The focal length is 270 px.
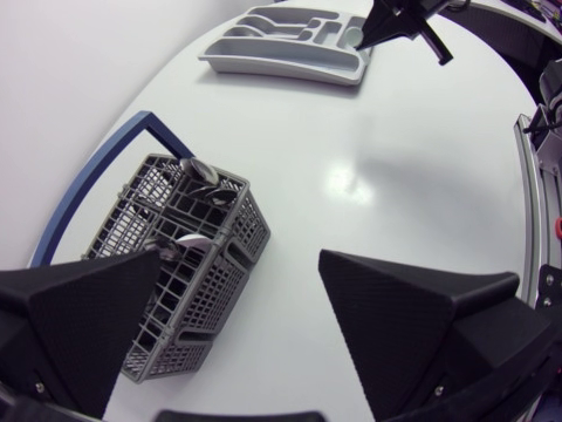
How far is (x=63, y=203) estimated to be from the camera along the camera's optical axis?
143 mm

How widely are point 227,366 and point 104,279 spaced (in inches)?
10.77

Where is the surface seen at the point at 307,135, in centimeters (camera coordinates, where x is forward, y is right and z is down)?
(41.0, 4.4, -11.9)

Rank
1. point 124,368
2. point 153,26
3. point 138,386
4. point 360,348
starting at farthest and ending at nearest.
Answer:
point 153,26 > point 138,386 > point 124,368 > point 360,348

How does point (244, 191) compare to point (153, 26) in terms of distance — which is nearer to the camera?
point (244, 191)

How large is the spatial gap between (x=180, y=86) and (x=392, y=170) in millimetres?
507

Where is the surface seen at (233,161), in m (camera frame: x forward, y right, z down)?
(0.413, -0.075, -0.079)

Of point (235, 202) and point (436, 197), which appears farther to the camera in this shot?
point (436, 197)

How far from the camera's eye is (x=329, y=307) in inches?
11.48

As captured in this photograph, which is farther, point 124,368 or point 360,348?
point 124,368

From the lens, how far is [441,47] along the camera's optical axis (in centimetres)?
22.3

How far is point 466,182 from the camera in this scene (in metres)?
0.322

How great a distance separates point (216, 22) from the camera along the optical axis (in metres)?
0.772

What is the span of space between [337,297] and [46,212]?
26.07 inches

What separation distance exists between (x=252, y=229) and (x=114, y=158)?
0.535 ft

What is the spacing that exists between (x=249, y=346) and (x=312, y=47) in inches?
20.87

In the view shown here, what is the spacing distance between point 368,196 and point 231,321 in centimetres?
23.7

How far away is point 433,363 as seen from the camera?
46 mm

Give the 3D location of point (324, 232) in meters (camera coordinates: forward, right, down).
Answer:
(0.334, 0.056, 0.028)

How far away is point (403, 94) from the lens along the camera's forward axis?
415 millimetres

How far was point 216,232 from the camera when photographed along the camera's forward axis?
229 mm

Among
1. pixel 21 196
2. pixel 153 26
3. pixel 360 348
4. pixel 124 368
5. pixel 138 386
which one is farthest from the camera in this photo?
pixel 153 26

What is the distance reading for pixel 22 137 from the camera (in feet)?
1.118
